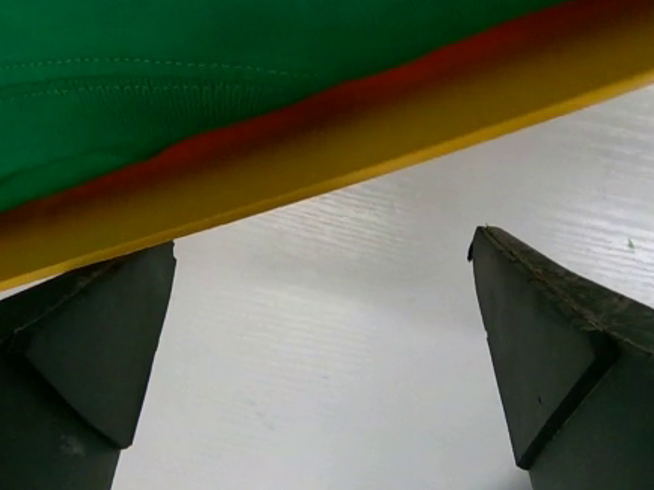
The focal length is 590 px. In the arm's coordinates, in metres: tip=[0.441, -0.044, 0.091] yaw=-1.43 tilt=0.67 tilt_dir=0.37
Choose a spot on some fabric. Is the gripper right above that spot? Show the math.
Fabric: pixel (195, 14)
Going straight down, the gripper lands at: (362, 175)
Gap right in the image ≈ -0.038 m
Gap up in the image ≈ 0.056 m
Image right, in the arm's axes = (cos(yaw), sin(yaw)) = (cos(-1.43), sin(-1.43)) = (0.140, -0.990)
Image up, in the arm's axes = (-sin(yaw), cos(yaw)) = (0.990, 0.140)
Move = gap right · image right + gap up · image up = -0.038 · (0.140, -0.990) + 0.056 · (0.990, 0.140) = (0.050, 0.045) m
Target = tip + move = (0.441, -0.044) + (0.050, 0.045) = (0.491, 0.001) m
Length of the move = √(0.050² + 0.045²) = 0.067 m
Lined up (within 0.02 m)? 0.067 ≥ 0.02, so no
